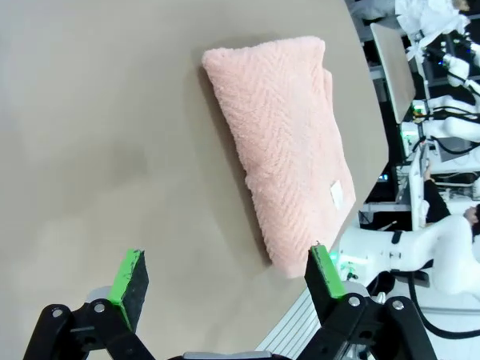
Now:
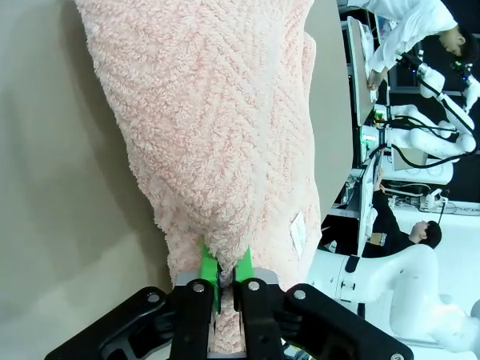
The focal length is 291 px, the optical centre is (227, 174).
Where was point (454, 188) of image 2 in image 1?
out of view
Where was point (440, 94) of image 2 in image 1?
[465, 80]
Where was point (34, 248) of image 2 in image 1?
[205, 191]
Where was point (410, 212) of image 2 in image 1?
[464, 202]
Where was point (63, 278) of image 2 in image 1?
[216, 208]
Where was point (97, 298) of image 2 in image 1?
[231, 221]
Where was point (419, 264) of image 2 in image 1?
[453, 230]
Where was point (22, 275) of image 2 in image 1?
[199, 204]
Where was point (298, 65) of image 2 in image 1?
[321, 89]
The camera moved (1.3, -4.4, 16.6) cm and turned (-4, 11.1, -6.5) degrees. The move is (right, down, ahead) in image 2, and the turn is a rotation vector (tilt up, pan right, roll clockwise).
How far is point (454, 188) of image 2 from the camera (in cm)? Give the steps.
In image 1: out of view, so can't triangulate
Depth ≈ 309.2 cm
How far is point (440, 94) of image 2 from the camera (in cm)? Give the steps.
In image 1: (465, 80)
Lens distortion: too large to triangulate
Depth ≈ 123.1 cm
